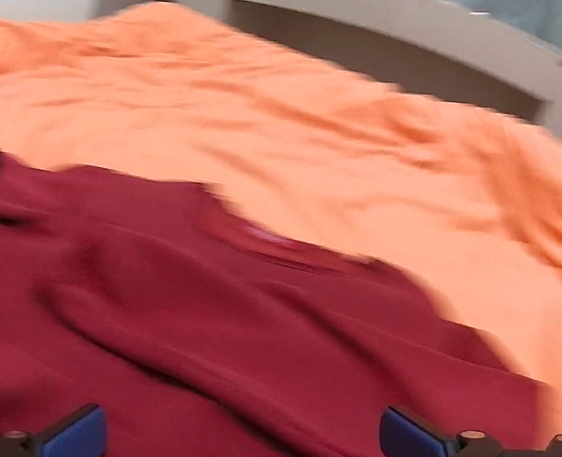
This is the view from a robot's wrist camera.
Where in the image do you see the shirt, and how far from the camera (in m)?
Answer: (x=61, y=337), 0.219 m
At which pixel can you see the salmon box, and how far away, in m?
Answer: Salmon box not visible.
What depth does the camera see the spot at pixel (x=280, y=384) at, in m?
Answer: 0.220 m.
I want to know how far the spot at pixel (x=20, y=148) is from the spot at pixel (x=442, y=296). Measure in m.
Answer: 0.479 m.
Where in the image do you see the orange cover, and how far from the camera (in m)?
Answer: (x=298, y=101), 0.821 m
